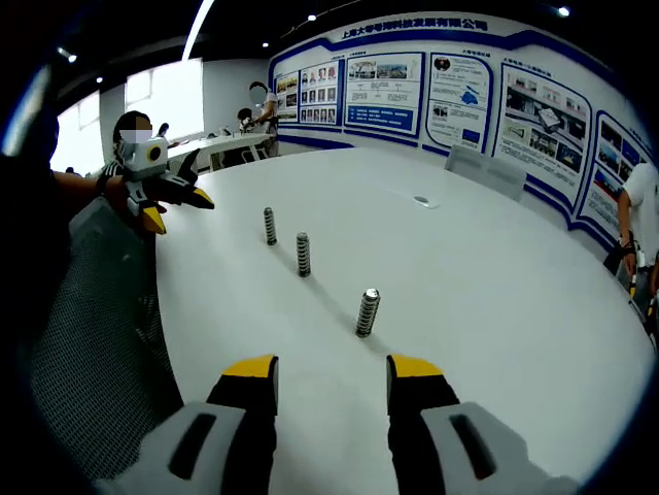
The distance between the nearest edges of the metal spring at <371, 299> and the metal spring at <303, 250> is 0.098 m.
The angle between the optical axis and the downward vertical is 55°.
